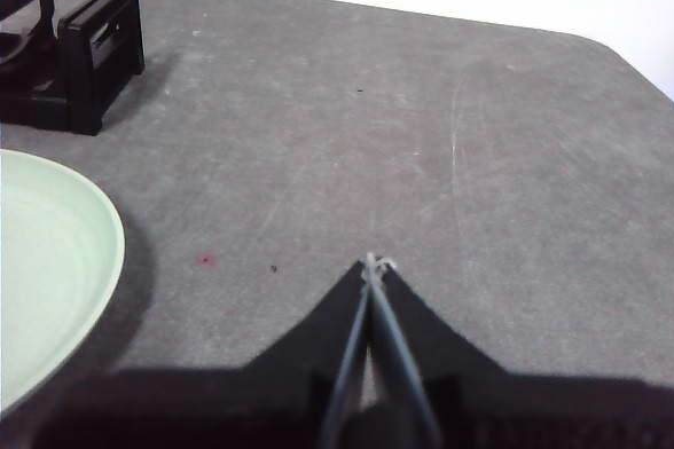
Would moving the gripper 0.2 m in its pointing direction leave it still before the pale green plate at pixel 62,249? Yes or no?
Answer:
no
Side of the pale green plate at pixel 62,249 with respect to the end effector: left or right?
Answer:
left
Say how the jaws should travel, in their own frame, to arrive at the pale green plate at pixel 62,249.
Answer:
left by 0.163 m, down by 0.063 m, forward by 0.123 m
